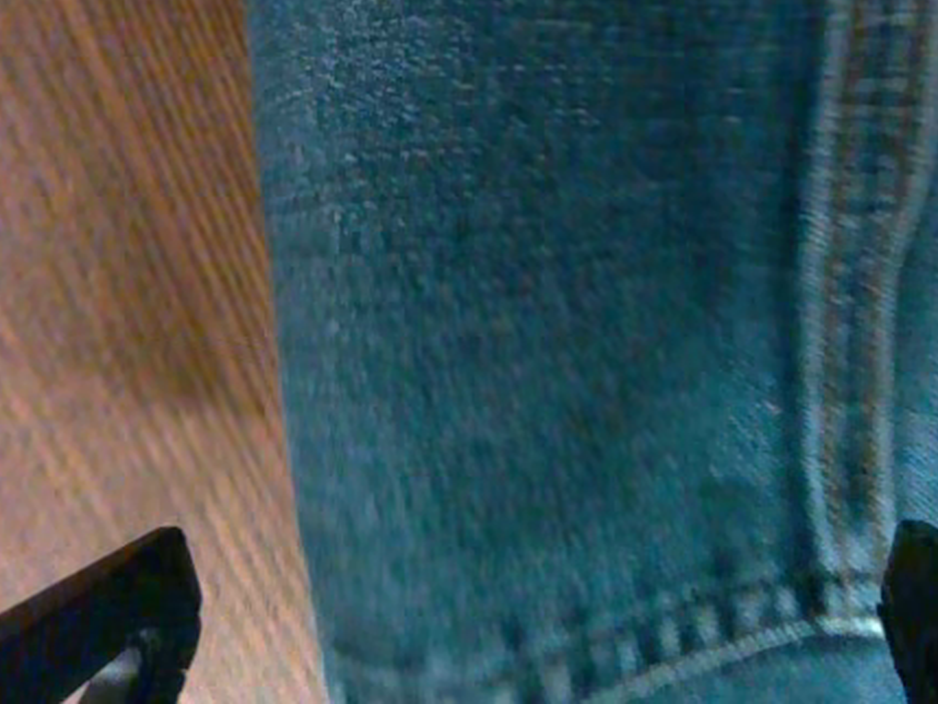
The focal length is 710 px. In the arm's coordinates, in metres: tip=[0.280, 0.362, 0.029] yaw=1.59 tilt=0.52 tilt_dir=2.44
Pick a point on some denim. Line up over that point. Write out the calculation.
Denim: pixel (755, 191)
Spot straight below the gripper: (539, 563)
Error right in the picture: about 0.029 m
Error up in the picture: about 0.050 m
Picture right, in the arm's axes = (cos(yaw), sin(yaw)) = (cos(1.59), sin(1.59)) = (-0.019, 1.000)
Picture up, in the arm's axes = (-sin(yaw), cos(yaw)) = (-1.000, -0.019)
Move = error right * picture right + error up * picture up = 0.029 * (-0.019, 1.000) + 0.050 * (-1.000, -0.019) = (-0.051, 0.028) m
Goal = tip + move = (0.280, 0.362) + (-0.051, 0.028) = (0.229, 0.390) m
Length of the move = sqrt((-0.051)^2 + 0.028^2) = 0.058 m
Lined up before the move (within 0.02 m)? 0.058 >= 0.02, so no
